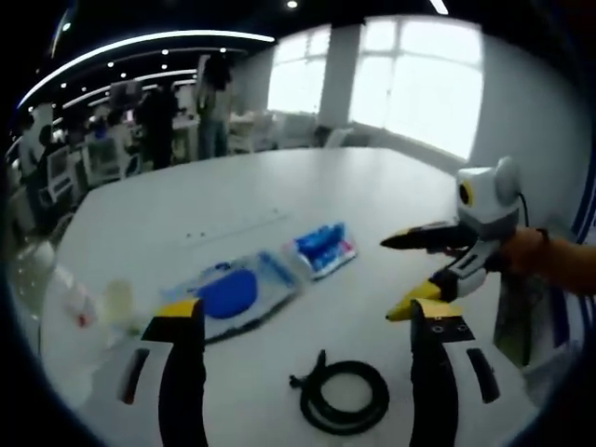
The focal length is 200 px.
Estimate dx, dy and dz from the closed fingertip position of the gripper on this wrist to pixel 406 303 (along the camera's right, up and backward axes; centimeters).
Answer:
(8.4, -1.8, -1.0)

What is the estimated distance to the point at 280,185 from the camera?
656 millimetres

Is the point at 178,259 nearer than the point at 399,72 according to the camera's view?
Yes

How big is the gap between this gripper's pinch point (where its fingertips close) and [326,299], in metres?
0.195

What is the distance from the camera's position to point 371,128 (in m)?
2.306

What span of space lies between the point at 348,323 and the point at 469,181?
0.816 ft

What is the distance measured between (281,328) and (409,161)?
5.325 ft

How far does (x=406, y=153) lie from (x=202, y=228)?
2.304 metres

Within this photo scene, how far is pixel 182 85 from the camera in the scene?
3689 millimetres

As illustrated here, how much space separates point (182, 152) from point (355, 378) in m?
3.153

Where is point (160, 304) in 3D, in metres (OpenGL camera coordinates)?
(-0.231, -0.137, -0.228)

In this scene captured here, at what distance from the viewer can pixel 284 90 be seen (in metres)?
3.411

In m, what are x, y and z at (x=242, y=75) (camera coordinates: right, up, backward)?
(-1.793, 4.013, -4.309)

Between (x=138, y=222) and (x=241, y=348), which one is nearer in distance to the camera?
(x=241, y=348)

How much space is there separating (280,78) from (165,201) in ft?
13.402

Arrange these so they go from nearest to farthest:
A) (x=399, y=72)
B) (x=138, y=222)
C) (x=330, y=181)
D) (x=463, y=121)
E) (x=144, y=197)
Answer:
1. (x=138, y=222)
2. (x=144, y=197)
3. (x=330, y=181)
4. (x=463, y=121)
5. (x=399, y=72)

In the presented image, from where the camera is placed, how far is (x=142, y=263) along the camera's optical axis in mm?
284

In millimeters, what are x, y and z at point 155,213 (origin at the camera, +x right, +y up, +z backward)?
(-412, 12, -424)

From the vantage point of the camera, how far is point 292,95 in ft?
10.785

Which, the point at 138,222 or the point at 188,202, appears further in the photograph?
the point at 188,202

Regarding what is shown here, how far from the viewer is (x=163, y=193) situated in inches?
20.56

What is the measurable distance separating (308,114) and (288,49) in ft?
5.555

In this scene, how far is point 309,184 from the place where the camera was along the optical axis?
69.3 cm

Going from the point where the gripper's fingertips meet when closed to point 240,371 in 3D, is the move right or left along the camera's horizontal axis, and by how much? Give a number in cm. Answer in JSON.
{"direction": "left", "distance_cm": 7.8}

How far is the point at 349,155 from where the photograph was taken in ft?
3.901

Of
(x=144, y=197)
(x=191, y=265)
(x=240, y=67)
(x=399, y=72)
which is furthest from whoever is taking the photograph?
(x=240, y=67)

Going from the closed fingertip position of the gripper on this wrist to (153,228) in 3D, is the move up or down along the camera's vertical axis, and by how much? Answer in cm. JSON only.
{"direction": "up", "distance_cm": 2.5}
